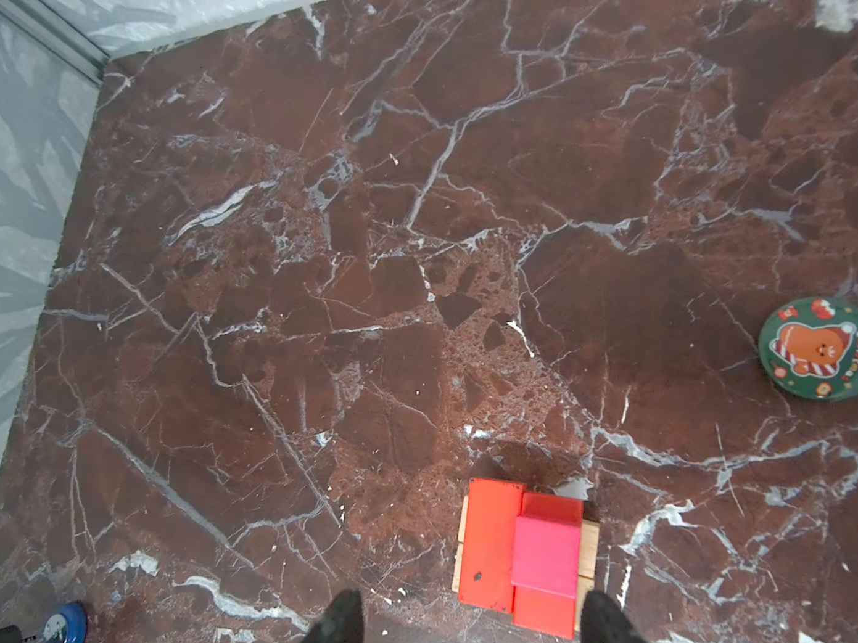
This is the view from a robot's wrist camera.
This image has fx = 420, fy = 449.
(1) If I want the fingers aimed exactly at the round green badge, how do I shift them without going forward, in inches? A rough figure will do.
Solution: right by 7in / up by 0in
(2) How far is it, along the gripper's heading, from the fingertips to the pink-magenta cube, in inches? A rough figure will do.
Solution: 3in
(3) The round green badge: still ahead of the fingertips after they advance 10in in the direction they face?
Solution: no
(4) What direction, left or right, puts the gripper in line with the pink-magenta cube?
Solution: right
